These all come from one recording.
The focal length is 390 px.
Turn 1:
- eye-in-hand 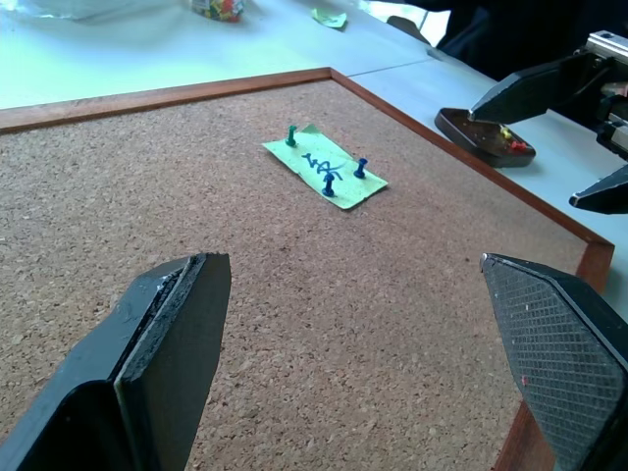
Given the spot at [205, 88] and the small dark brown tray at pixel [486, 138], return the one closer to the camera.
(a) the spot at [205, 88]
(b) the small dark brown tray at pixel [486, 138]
a
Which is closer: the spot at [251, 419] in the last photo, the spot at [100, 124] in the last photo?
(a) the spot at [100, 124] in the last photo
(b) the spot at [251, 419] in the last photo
b
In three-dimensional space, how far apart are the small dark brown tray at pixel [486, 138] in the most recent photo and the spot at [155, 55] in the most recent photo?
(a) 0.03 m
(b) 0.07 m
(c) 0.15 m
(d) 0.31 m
d
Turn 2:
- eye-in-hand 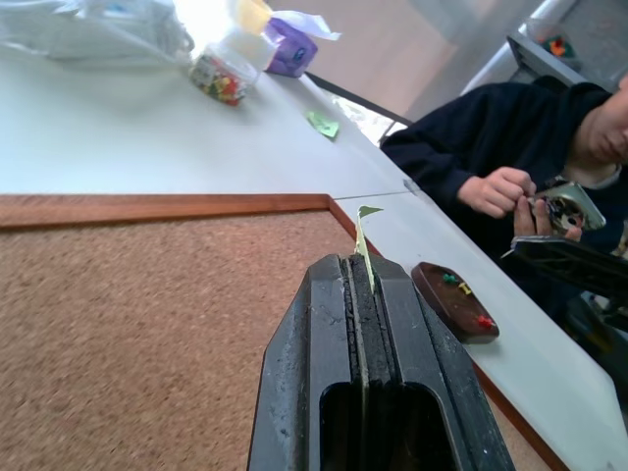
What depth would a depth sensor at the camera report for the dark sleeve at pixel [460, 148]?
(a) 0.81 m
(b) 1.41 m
a
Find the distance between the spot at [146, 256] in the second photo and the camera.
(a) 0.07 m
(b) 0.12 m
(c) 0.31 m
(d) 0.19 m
d
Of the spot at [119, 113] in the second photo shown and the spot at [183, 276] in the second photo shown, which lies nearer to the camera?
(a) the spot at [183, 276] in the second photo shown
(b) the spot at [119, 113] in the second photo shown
a
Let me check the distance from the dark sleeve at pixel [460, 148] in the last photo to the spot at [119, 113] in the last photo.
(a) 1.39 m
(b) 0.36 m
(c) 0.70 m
c
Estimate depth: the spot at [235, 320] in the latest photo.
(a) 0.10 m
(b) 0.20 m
b
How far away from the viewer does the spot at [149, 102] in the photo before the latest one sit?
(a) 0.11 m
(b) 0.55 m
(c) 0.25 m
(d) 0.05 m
c
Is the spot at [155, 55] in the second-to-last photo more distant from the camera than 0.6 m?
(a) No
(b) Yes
a
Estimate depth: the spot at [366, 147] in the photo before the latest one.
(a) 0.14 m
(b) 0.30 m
b
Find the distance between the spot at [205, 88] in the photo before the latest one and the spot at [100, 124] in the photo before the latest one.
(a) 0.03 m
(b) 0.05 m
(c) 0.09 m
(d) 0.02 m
c
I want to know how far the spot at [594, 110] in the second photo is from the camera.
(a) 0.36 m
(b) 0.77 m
b
